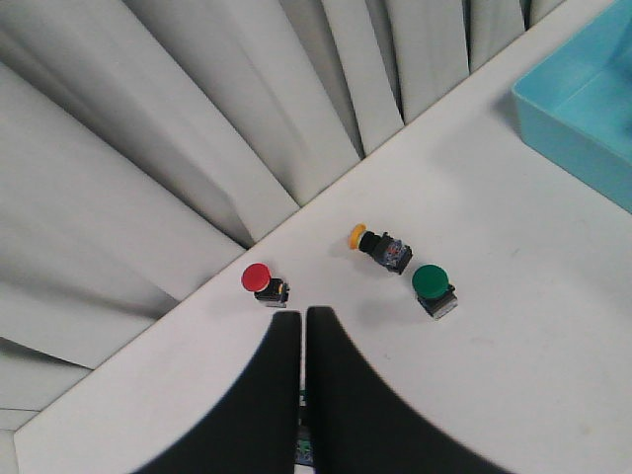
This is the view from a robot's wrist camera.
Q: So which is further, pixel (272, 133) or pixel (516, 360)?
A: Pixel (272, 133).
Q: More than 17 inches between the camera and the red button seen at (262, 280)?
A: Yes.
Q: what is distance of the yellow button seen at (378, 245) to the camera
A: 24.7 inches.
Q: Pixel (57, 446) — depth?
A: 27.5 inches.
